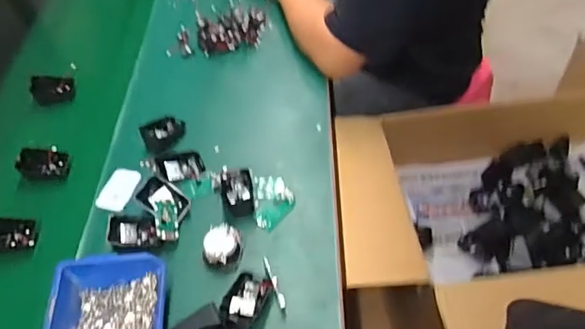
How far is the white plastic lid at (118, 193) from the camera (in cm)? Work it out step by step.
Edge pixels: (131, 169), (105, 210)
True size ≈ 7.0 cm
Size in pixels = √((131 − 105)² + (210 − 169)²) = 49 px
Focal length ≈ 480 px
Distance from the camera = focal length × true size ÷ size in pixels = 480 × 7.0 ÷ 49 = 68.6 cm
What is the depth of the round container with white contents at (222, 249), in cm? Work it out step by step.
Edge pixels: (222, 222), (222, 270)
True size ≈ 6.1 cm
Size in pixels = 270 − 222 = 48 px
Distance from the camera = focal length × true size ÷ size in pixels = 480 × 6.1 ÷ 48 = 61.0 cm
